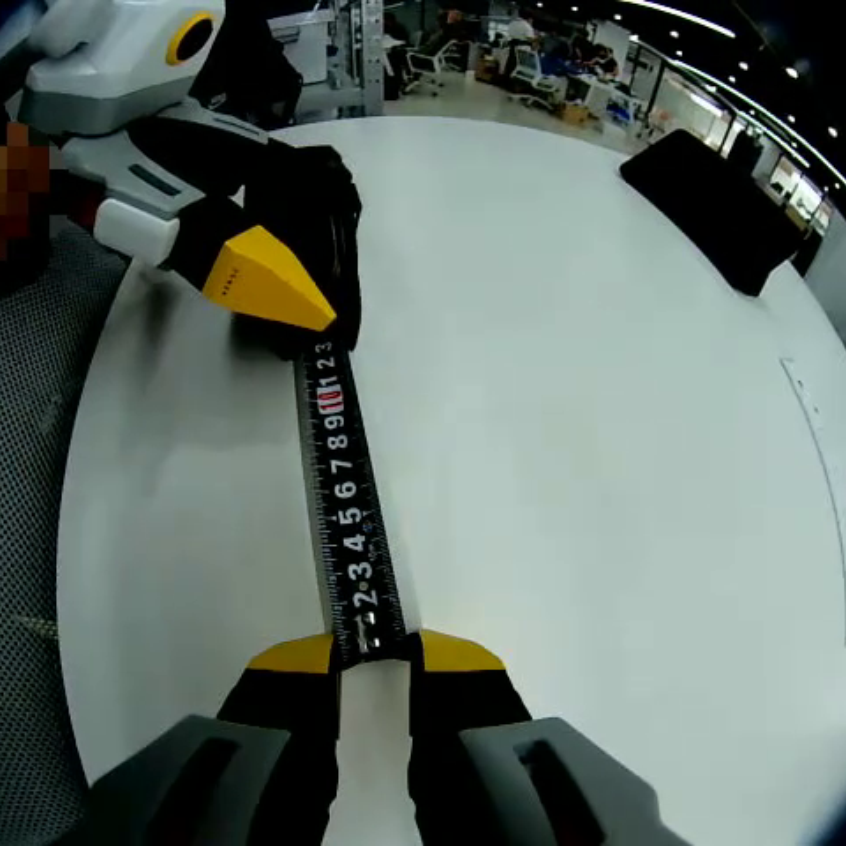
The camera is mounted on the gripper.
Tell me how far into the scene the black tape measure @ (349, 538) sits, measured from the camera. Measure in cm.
11.9 cm.

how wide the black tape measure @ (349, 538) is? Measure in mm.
23 mm.

